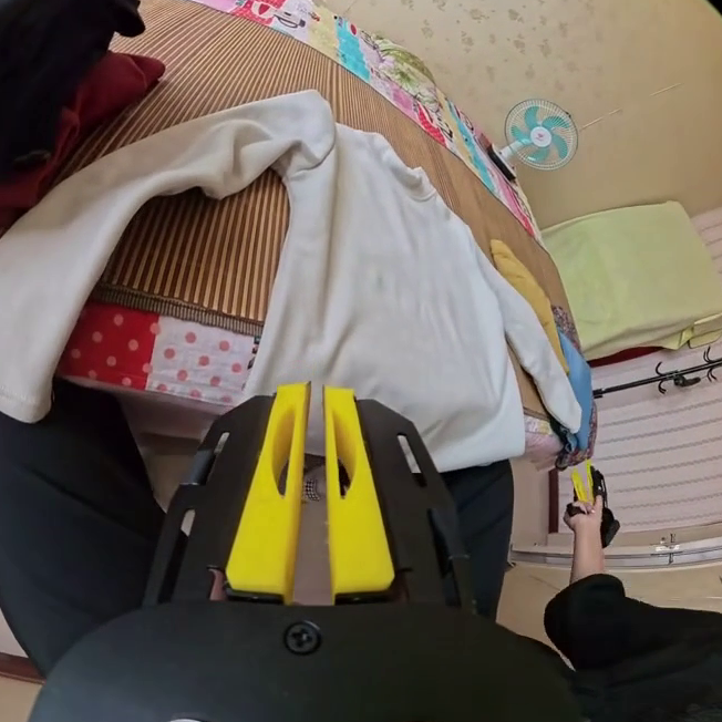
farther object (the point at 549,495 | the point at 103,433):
the point at 549,495
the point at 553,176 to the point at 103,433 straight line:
117.7 in
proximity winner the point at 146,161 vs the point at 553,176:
the point at 146,161
